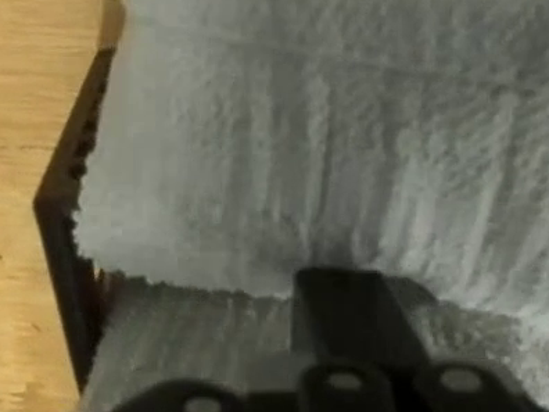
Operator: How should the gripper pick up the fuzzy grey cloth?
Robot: Pinch its edge and lift gently
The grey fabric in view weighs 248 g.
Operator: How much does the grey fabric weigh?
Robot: The grey fabric weighs 248 g.
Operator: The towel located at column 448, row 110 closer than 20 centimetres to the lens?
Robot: Yes.
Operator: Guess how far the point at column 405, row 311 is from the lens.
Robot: 16.5 centimetres.
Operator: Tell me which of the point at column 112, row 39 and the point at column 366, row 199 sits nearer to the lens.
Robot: The point at column 366, row 199.
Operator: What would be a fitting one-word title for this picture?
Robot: Softness
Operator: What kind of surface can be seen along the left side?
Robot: Light-coloured wood
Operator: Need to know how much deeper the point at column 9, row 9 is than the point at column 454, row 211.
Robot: 13.9 centimetres.
